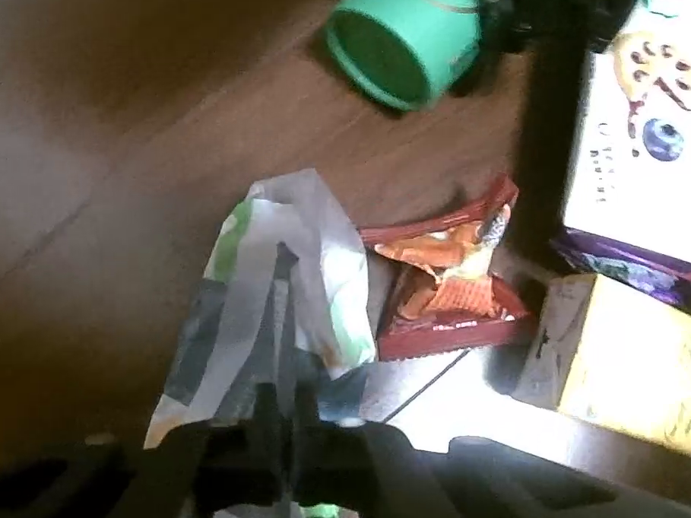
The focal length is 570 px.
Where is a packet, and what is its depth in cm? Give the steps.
Pixel: (448, 300)
Endpoints: (440, 218), (459, 349)
Apparent size = sqrt((459 - 440)^2 + (349 - 218)^2) = 132 px
True size ≈ 4.7 cm
Distance = focal length * true size / apparent size = 570 * 4.7 / 132 = 20.3 cm
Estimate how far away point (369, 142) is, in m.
0.219
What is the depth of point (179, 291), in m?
0.215
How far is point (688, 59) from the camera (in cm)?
16.1
